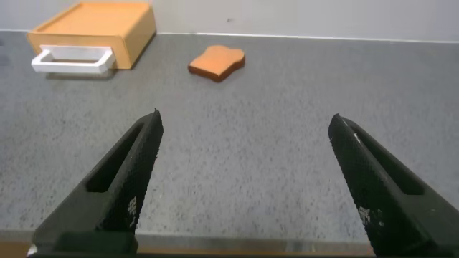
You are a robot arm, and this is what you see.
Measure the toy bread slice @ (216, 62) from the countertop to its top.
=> 2.1 centimetres
